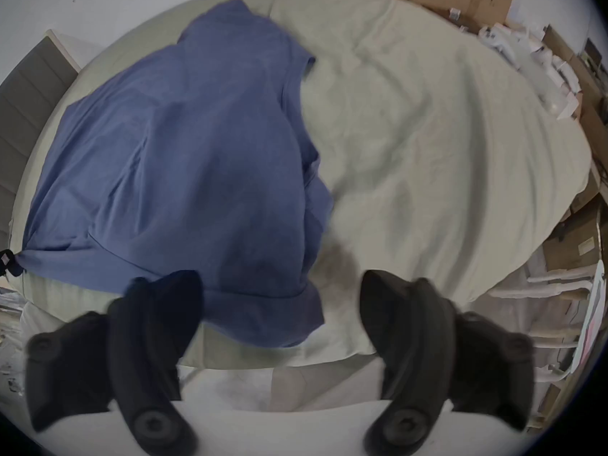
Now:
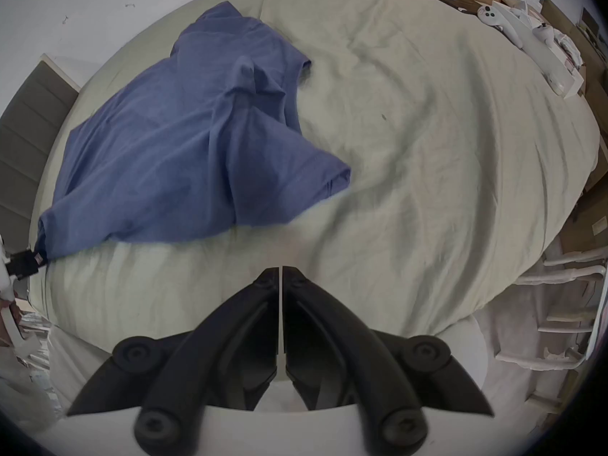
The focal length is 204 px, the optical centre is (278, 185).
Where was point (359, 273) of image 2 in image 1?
[354, 252]
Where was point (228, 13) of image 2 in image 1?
[239, 9]
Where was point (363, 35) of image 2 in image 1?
[367, 41]
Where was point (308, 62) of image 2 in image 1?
[312, 59]
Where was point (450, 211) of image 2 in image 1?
[443, 200]
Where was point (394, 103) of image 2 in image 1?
[392, 101]
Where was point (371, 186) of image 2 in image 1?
[368, 170]
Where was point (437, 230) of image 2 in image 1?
[431, 216]
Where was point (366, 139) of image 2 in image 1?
[364, 129]
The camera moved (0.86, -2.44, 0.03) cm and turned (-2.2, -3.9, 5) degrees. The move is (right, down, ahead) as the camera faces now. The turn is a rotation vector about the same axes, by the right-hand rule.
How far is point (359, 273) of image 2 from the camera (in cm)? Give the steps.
Same point in image 1: (354, 252)
Lens distortion: too large to triangulate
Depth by eye ~ 12.4 cm
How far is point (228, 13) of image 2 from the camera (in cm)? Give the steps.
Same point in image 1: (239, 9)
Lens distortion: too large to triangulate
Depth by eye ~ 28.8 cm
